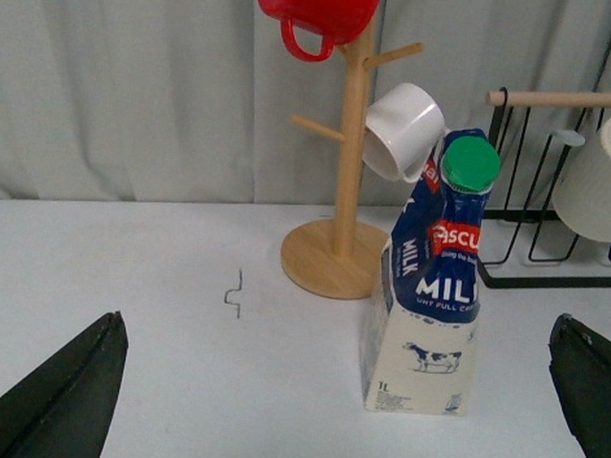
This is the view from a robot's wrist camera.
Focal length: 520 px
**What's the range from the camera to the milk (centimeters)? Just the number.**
31.0

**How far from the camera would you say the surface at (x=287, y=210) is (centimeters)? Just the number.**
62.6

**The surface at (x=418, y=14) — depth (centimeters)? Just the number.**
48.1

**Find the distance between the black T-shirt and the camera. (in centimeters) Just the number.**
Not in view.

